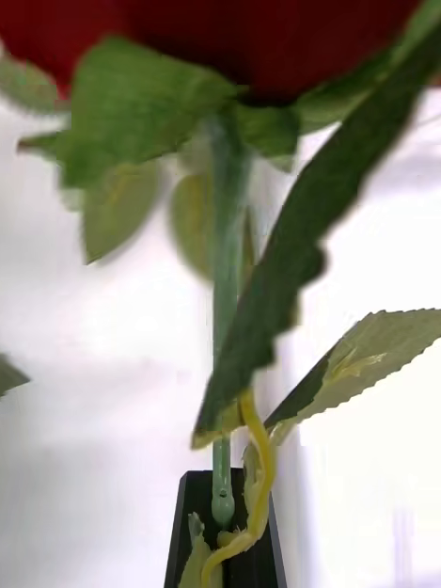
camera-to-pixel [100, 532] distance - 199 mm
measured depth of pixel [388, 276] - 197 mm
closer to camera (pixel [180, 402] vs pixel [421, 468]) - pixel [180, 402]
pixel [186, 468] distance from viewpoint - 201 mm
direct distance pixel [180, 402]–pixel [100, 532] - 87 mm
